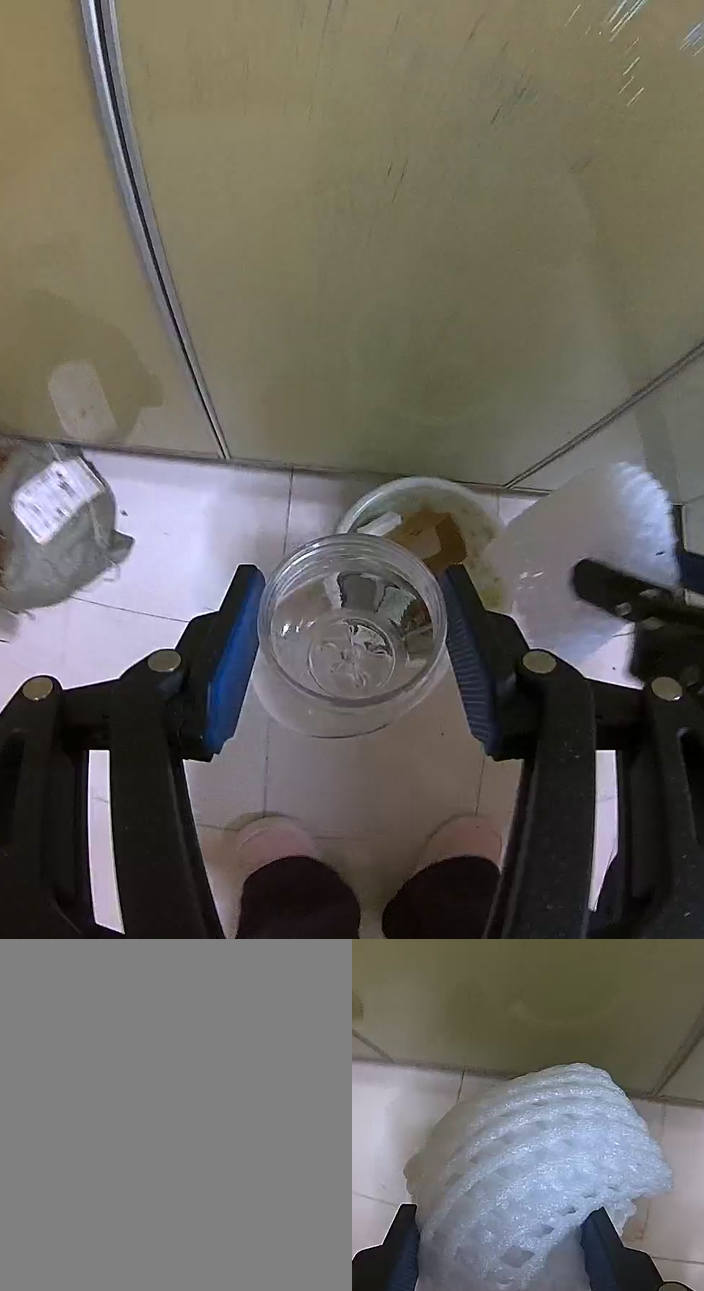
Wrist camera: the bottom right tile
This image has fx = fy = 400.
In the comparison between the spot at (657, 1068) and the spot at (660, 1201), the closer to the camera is the spot at (657, 1068).
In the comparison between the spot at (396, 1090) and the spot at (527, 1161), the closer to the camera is the spot at (527, 1161).
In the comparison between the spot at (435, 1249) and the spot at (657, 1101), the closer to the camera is the spot at (435, 1249).
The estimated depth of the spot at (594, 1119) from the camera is 0.117 m.
